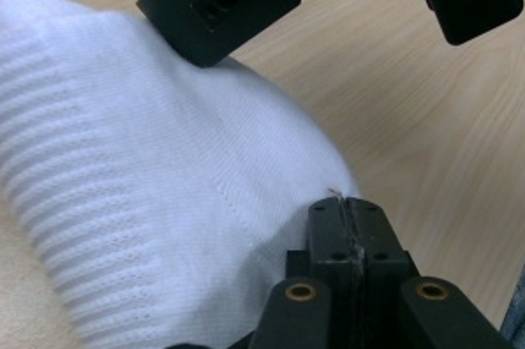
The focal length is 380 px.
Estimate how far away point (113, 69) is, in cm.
8.5
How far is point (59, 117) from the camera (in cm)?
7.2
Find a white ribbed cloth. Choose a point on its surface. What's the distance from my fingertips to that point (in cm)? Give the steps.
Where the fingertips would meet: at (344, 228), depth ≈ 11.4 cm
White ribbed cloth: at (162, 164), depth ≈ 9.6 cm
Forward = object depth - fingertip depth = 9.6 - 11.4 = -1.8 cm
Right of the fingertips ≈ -4.7 cm
Down from the fingertips ≈ -1.7 cm
Straight-line distance = √(forward² + right² + down²) = √((-1.8)² + (-4.7)² + (-1.7)²) = 5.3 cm
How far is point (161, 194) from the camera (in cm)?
9.4
